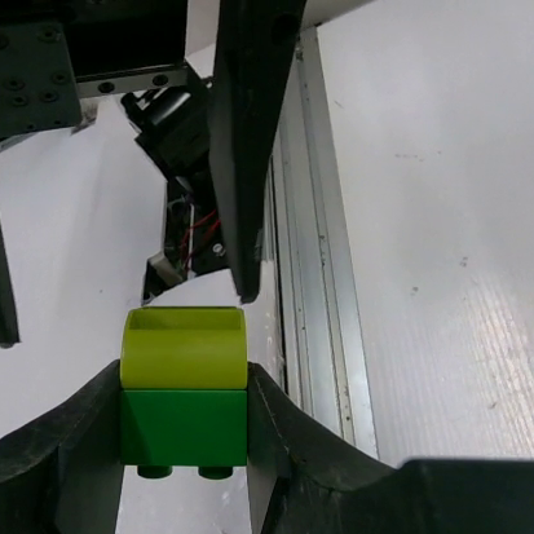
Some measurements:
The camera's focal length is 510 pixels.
### If every pixel's x were replaced by width minus x, which side would the green brick @ x=171, y=427 land on, right or left?
Right.

### Someone sees this photo directly on a screen. Which half, right or left, should they look at to find the yellow-green lego @ x=176, y=348?
Left.

